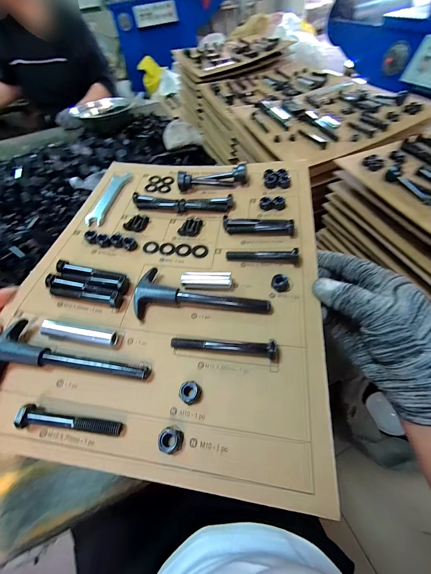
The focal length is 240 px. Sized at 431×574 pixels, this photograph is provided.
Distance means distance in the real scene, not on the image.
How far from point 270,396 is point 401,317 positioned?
0.11 metres

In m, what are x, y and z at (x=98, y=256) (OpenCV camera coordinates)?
(-0.136, -0.035, 0.280)

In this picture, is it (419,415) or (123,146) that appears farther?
(123,146)

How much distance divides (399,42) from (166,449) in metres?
1.87

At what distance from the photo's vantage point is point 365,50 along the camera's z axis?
4.561ft

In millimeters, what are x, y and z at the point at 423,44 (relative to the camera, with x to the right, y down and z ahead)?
(912, -1066, 1050)

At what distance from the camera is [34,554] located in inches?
29.56

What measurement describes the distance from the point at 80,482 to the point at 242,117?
810mm

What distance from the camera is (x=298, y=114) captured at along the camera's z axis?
0.58 m

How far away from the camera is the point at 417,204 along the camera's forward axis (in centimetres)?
35.1

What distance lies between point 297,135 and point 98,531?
841 millimetres

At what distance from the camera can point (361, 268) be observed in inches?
8.77

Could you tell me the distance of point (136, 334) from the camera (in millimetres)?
228

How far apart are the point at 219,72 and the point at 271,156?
54.8 centimetres

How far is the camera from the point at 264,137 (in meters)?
0.54

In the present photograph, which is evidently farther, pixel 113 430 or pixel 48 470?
pixel 48 470

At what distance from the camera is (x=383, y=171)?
388mm

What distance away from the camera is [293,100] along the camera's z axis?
62.9cm

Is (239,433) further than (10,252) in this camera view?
No

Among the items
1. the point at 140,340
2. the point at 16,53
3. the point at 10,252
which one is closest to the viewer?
the point at 140,340

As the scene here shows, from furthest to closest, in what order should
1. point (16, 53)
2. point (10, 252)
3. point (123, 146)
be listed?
point (16, 53)
point (123, 146)
point (10, 252)

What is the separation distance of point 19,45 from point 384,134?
1.48 metres

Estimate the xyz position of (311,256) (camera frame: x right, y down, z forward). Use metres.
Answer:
(0.098, -0.031, 0.244)
